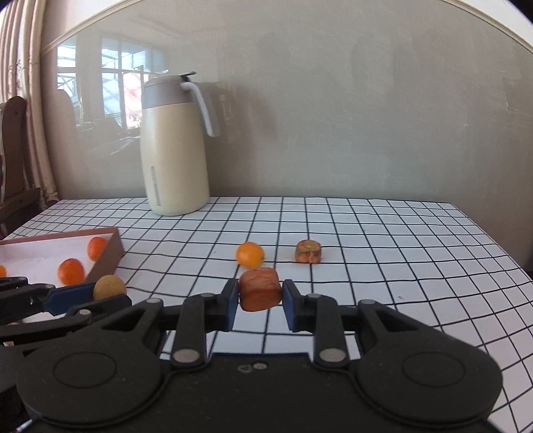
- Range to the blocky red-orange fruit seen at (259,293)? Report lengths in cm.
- 13.5 centimetres
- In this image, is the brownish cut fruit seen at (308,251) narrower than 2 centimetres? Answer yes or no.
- no
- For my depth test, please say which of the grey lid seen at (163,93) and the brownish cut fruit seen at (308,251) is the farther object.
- the grey lid
